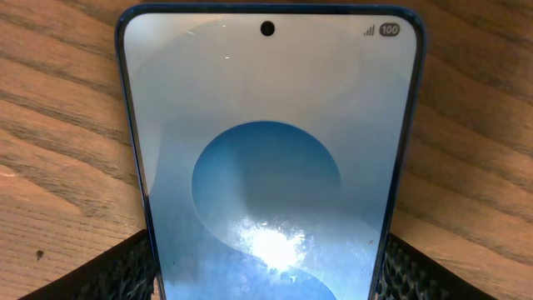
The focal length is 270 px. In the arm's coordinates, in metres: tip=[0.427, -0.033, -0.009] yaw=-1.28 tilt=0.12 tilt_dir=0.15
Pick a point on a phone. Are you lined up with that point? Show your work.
Phone: pixel (271, 86)
Where the gripper would land: (265, 246)
Offset right in the picture ≈ 0.001 m
Offset up in the picture ≈ 0.057 m
Picture right, in the arm's axes = (cos(yaw), sin(yaw)) = (cos(-1.28), sin(-1.28)) = (0.287, -0.958)
Picture up, in the arm's axes = (-sin(yaw), cos(yaw)) = (0.958, 0.287)
Move = offset right · picture right + offset up · picture up = 0.001 · (0.287, -0.958) + 0.057 · (0.958, 0.287) = (0.055, 0.015) m
Target = tip + move = (0.427, -0.033) + (0.055, 0.015) = (0.482, -0.018) m
Distance to move = √(0.055² + 0.015²) = 0.057 m
Lined up (within 0.02 m)? 0.057 ≥ 0.02, so no
